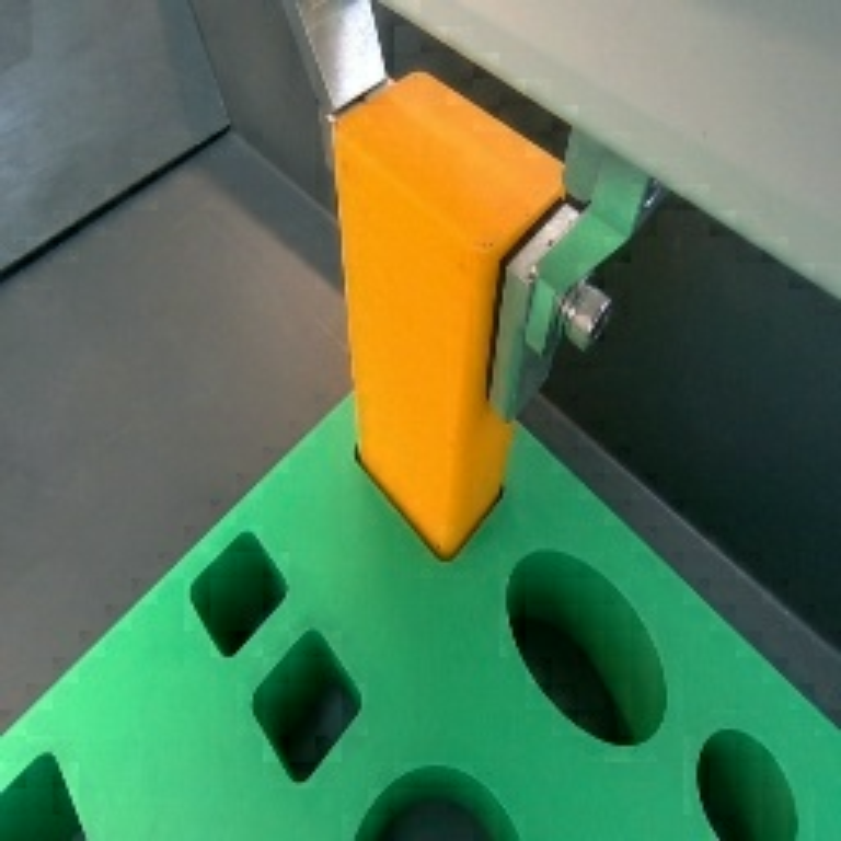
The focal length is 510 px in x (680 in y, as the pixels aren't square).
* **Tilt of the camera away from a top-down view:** 36 degrees
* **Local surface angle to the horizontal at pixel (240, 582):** 86 degrees
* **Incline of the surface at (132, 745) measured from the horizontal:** 1 degree
